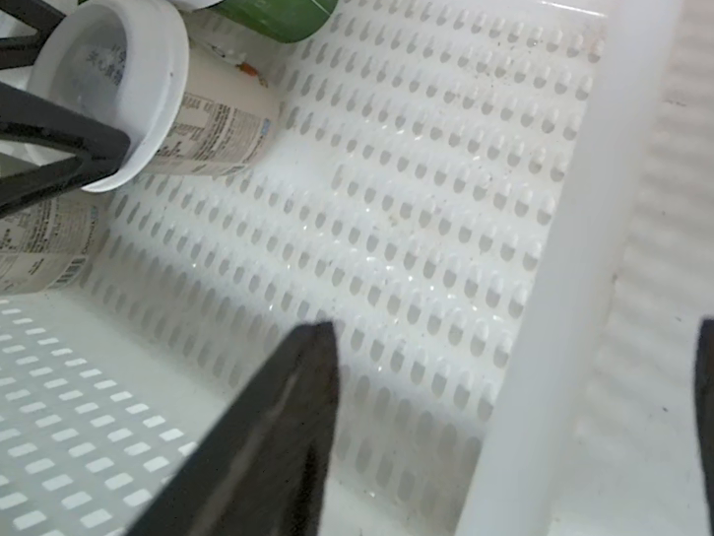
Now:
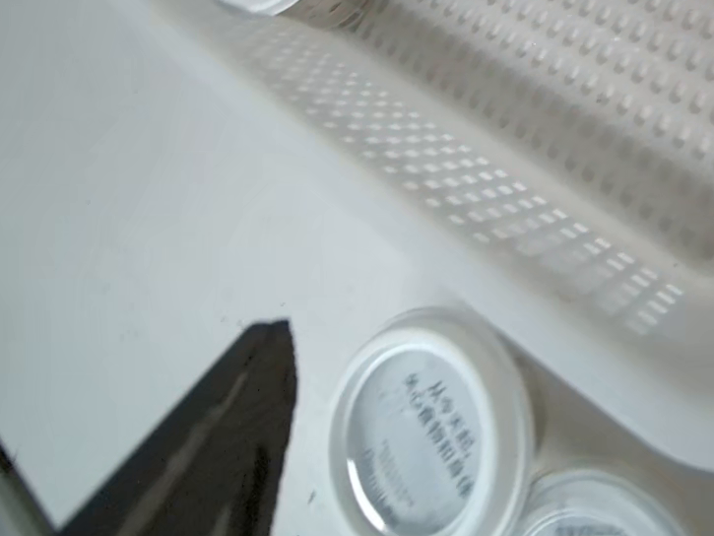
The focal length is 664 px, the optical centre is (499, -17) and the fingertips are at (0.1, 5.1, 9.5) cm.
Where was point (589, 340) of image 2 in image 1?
out of view
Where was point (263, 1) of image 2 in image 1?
out of view
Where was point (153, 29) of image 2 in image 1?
out of view
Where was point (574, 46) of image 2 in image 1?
[310, 266]
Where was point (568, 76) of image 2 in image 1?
[303, 305]
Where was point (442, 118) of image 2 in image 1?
[159, 391]
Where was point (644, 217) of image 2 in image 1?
[382, 482]
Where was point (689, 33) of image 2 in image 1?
[428, 228]
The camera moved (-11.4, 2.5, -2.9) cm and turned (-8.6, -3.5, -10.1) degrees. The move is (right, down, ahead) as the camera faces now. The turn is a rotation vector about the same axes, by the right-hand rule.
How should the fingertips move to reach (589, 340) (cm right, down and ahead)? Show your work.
Same point in image 1: out of view, so can't triangulate
Estimated depth ≈ 18.2 cm
Right of the camera ≈ 2.5 cm
Down from the camera ≈ 9.1 cm
From the fingertips = (right, down, depth) - fingertips = (2.5, 9.1, 18.2) - (0.1, 5.1, 9.5) = (2.4, 4.0, 8.7) cm
Between the fingers? no
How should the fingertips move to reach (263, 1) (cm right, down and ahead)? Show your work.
Same point in image 1: out of view, so can't triangulate
Estimated depth ≈ 30.1 cm
Right of the camera = (x - centre x) · depth / focal length = (263 - 499) · 30.1 / 664 = -10.7 cm
Down from the camera = (y - centre y) · depth / focal length = (1 - (-17)) · 30.1 / 664 = 0.8 cm
From the fingertips = (right, down, depth) - fingertips = (-10.7, 0.8, 30.1) - (0.1, 5.1, 9.5) = (-10.8, -4.3, 20.6) cm
Between the fingers? no
